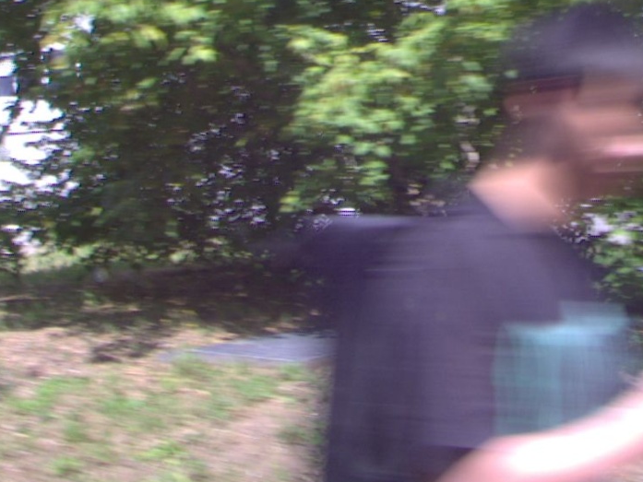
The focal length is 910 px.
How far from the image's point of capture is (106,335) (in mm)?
5101

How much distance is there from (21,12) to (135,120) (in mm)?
2092

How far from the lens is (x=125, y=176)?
20.1 feet

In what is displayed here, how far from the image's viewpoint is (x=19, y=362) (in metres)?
4.38

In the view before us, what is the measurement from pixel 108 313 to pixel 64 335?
0.97 meters

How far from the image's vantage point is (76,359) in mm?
4466

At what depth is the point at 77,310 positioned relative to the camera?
5.93 m

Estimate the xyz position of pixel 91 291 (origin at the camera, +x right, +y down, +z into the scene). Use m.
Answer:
(-1.86, 0.39, 7.52)

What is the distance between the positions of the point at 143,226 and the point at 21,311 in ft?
4.35

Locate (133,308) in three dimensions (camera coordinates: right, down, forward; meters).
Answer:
(-1.28, 0.44, 6.33)

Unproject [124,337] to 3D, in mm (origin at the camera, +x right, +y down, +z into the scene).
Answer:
(-1077, 510, 5069)

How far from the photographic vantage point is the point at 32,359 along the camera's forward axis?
4.45m

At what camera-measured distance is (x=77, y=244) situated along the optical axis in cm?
699

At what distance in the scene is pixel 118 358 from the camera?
449 cm

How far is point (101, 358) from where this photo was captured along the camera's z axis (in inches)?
176
